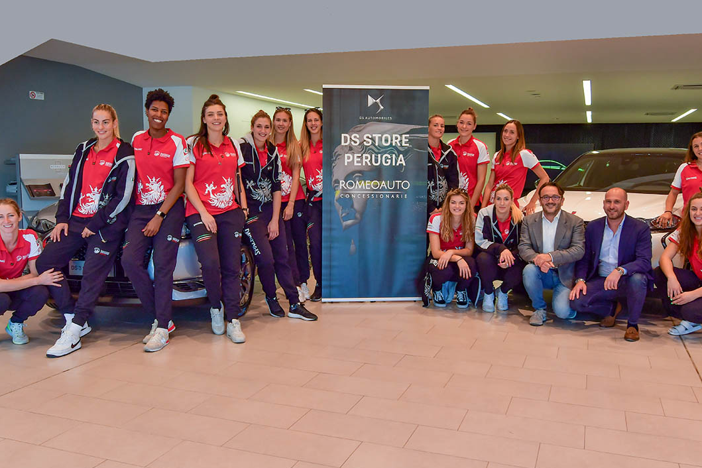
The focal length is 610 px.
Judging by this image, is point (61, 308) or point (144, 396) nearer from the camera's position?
point (144, 396)

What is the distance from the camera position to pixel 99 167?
393 cm

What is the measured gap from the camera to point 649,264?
4154 mm

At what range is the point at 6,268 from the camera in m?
3.94

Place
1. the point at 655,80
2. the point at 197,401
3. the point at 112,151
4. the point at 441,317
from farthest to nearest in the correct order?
the point at 655,80
the point at 441,317
the point at 112,151
the point at 197,401

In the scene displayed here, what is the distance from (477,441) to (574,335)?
1946 mm

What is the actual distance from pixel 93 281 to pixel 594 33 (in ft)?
20.1

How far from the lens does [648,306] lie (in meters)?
5.10

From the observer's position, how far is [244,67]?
9.56 m

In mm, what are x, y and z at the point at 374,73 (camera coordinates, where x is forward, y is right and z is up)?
(9739, 372, 2576)

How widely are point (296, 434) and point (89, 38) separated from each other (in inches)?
279

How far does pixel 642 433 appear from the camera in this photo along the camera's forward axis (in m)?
2.64

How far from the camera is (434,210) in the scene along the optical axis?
17.8 feet

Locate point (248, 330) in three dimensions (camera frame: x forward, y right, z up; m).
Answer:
(4.34, -0.72, -0.68)

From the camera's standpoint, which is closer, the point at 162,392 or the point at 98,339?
the point at 162,392

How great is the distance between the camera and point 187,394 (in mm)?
3087

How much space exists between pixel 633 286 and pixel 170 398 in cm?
307

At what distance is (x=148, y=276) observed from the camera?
13.0ft

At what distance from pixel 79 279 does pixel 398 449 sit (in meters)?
2.65

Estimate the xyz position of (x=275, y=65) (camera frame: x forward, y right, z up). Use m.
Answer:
(9.36, -1.16, 2.59)

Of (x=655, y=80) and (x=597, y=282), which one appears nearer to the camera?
(x=597, y=282)

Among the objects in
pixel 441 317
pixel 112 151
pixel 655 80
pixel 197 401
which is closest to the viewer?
pixel 197 401

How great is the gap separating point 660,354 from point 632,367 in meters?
0.40
